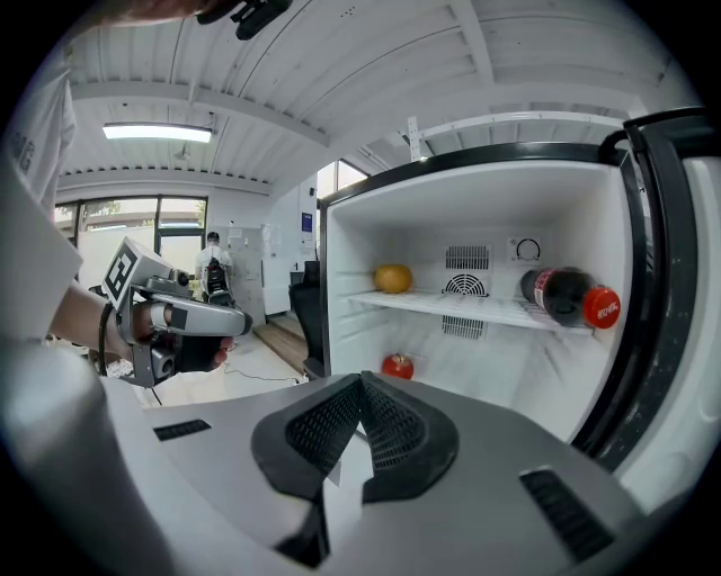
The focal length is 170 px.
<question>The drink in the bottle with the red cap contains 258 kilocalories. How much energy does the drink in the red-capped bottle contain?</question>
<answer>The drink in the red-capped bottle contains 258 kilocalories.</answer>
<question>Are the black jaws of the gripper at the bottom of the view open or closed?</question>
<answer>Nearly closed, tips together</answer>
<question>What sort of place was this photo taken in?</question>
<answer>It was taken indoors, in a white room with a metal ceiling, in front of an open fridge.</answer>
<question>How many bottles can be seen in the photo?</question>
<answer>One bottle</answer>
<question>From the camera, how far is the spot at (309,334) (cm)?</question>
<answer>99.4</answer>
